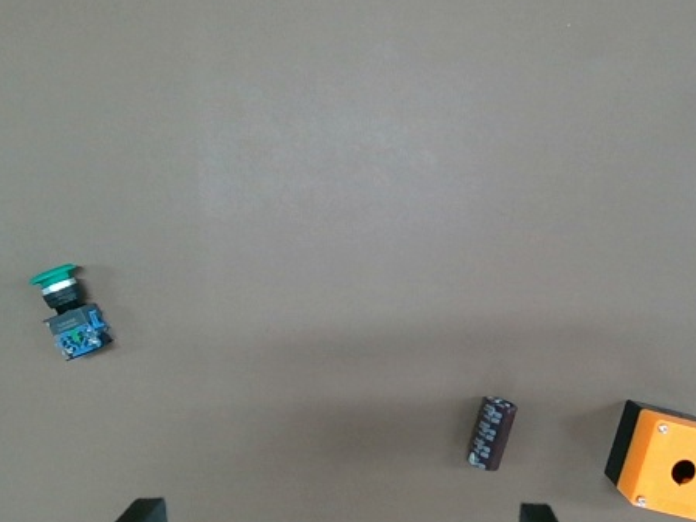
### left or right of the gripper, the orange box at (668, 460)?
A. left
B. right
B

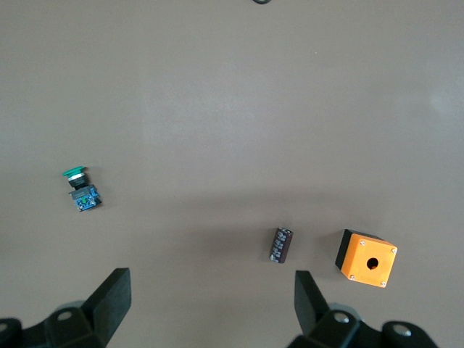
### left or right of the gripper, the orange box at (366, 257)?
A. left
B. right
B

